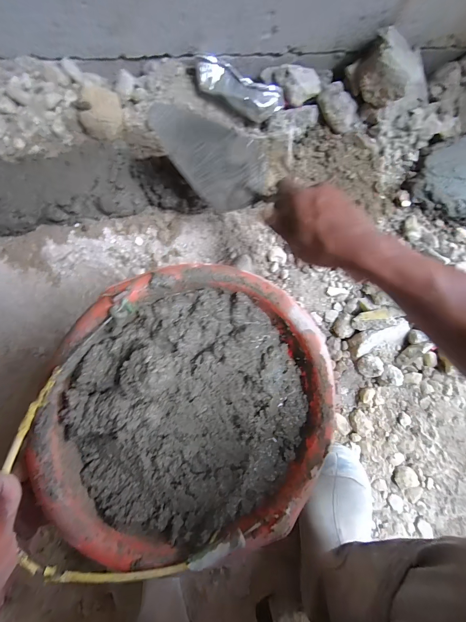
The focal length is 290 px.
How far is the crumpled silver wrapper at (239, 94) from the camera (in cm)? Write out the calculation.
Edge pixels: (194, 66), (283, 108)
Physical size ≈ 15.2 cm
Size in the image = √((283 - 194)² + (108 - 66)²) = 98 px
Distance from the camera = focal length × physical size / size in the image = 290 × 15.2 / 98 = 45.0 cm
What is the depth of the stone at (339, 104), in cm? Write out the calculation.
Edge pixels: (322, 88), (352, 128)
Physical size ≈ 8.4 cm
Size in the image = √((352 - 322)² + (128 - 88)²) = 50 px
Distance from the camera = focal length × physical size / size in the image = 290 × 8.4 / 50 = 48.7 cm
